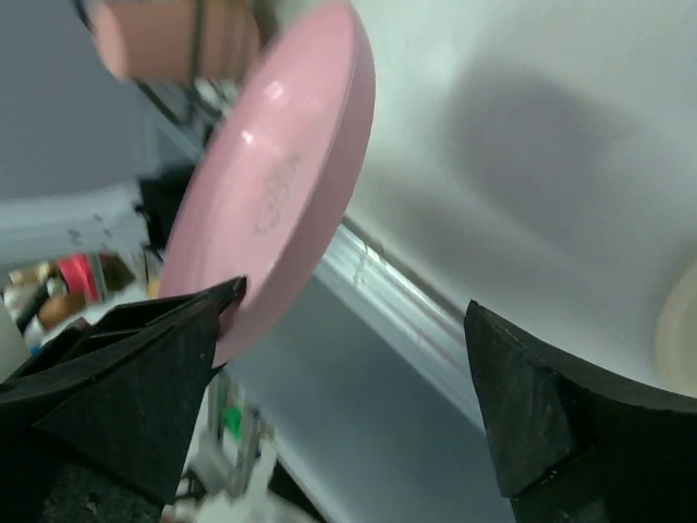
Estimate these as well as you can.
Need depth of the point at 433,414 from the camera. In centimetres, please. 48.0 cm, roughly.
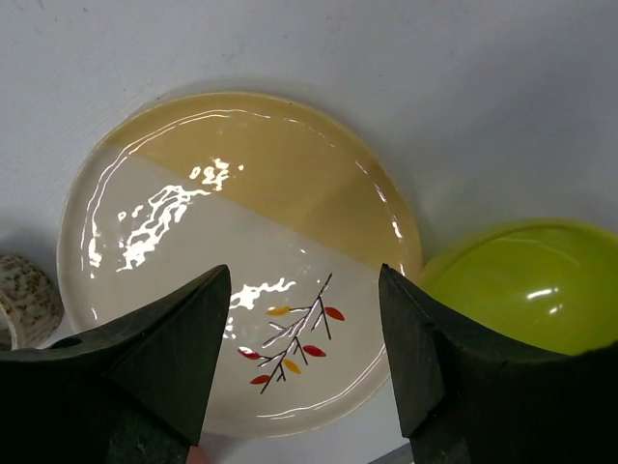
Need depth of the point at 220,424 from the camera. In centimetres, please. 24.4 cm, roughly.
